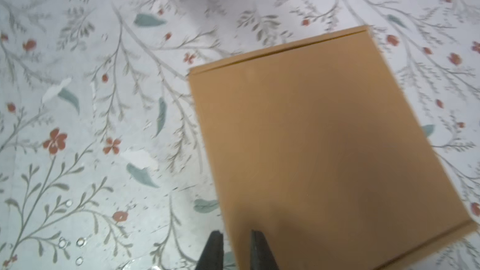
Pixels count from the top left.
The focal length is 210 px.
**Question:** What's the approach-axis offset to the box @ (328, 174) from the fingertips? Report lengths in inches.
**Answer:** About 1.9 inches.

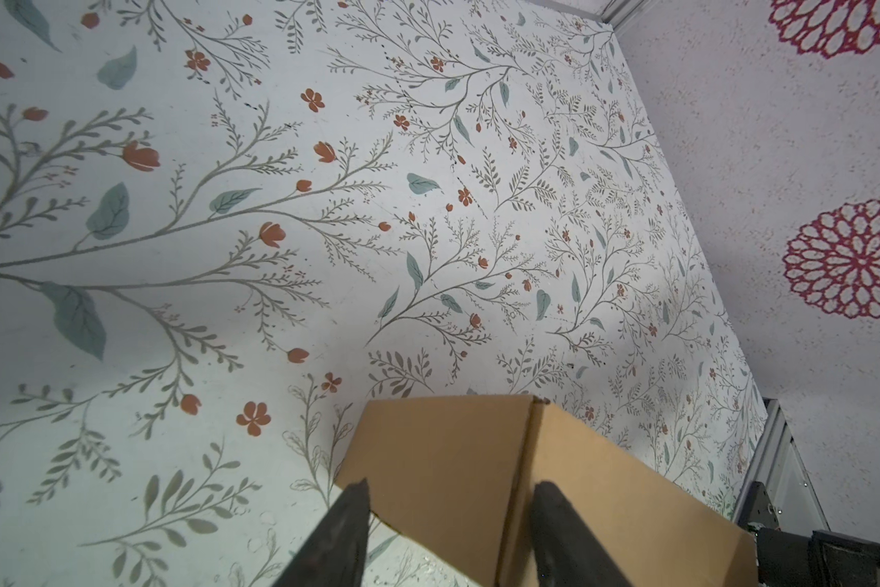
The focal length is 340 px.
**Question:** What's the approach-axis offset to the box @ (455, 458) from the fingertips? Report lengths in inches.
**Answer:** About 0.7 inches.

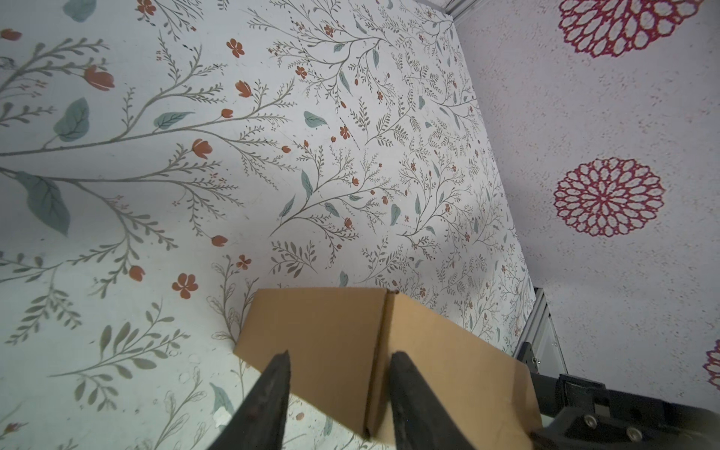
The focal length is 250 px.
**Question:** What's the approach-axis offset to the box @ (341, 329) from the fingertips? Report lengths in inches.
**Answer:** About 0.7 inches.

